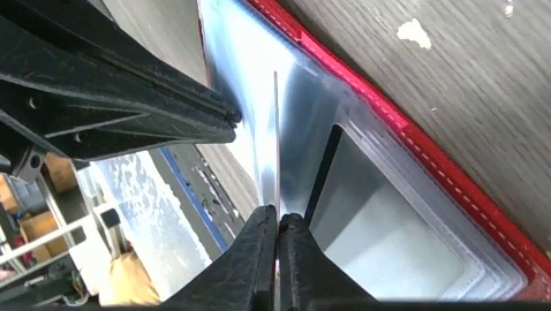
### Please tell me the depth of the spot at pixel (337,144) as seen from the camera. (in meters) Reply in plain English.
Along the camera's viewing axis, the spot at pixel (337,144) is 0.161 meters out.

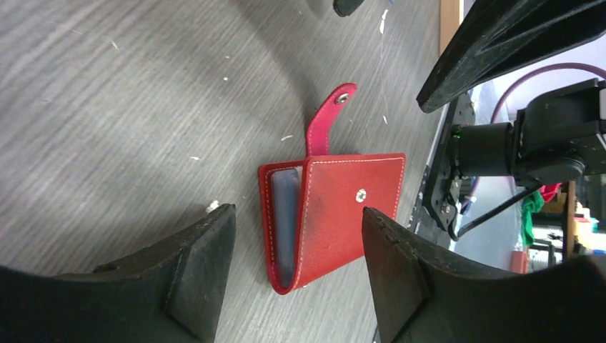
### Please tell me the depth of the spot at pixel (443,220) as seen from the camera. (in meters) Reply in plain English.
Along the camera's viewing axis, the spot at pixel (443,220) is 0.352 meters out.

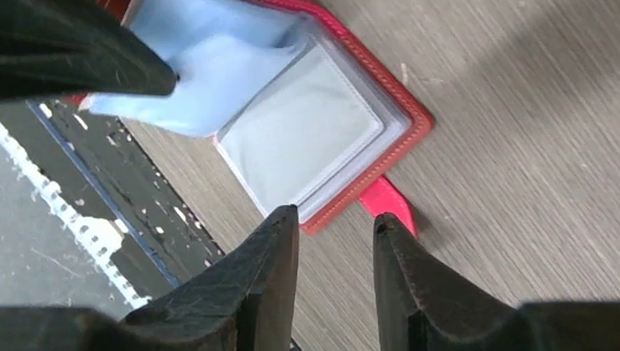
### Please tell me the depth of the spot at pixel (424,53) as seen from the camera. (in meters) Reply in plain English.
Along the camera's viewing axis, the spot at pixel (424,53) is 0.218 meters out.

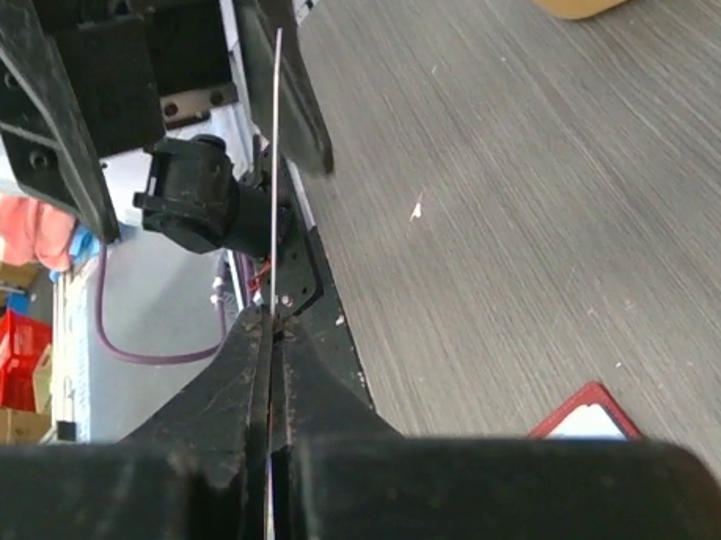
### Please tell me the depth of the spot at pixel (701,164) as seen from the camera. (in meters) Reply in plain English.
Along the camera's viewing axis, the spot at pixel (701,164) is 0.383 meters out.

